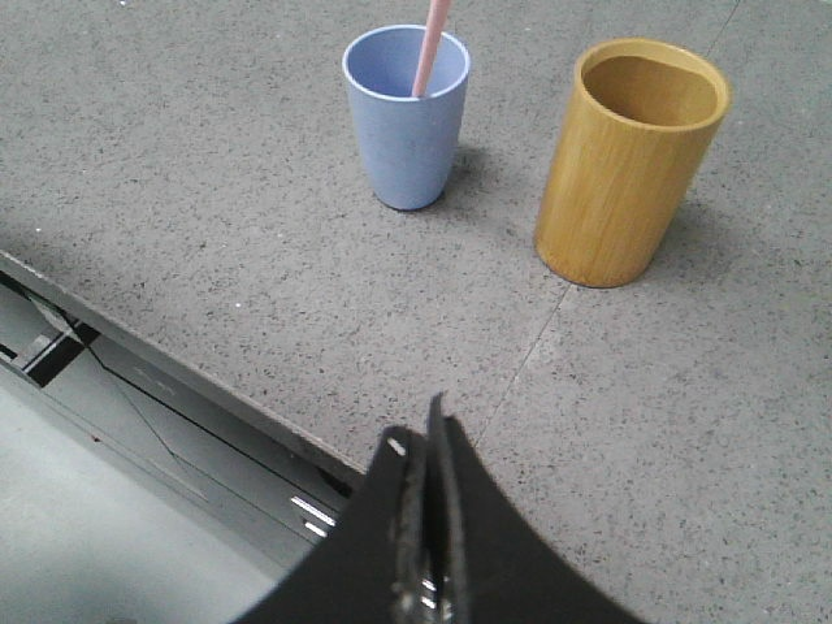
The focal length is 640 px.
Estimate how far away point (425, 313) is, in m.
0.411
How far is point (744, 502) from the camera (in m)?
0.340
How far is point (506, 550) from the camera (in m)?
0.074
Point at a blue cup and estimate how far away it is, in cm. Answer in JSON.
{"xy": [406, 133], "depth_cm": 39.0}
